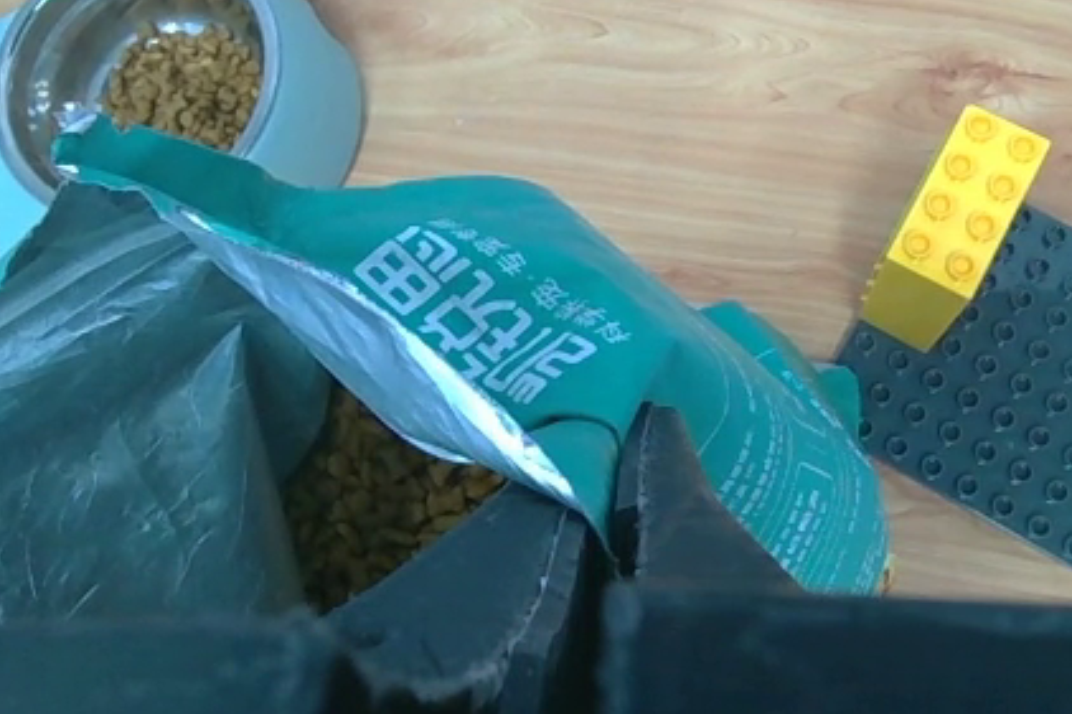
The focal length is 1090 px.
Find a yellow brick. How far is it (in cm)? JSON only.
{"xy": [971, 194], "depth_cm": 37.4}
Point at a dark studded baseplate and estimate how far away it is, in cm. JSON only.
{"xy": [1014, 415], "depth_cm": 45.3}
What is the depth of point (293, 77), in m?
0.473
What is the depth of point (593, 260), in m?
0.150
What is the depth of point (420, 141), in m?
0.515
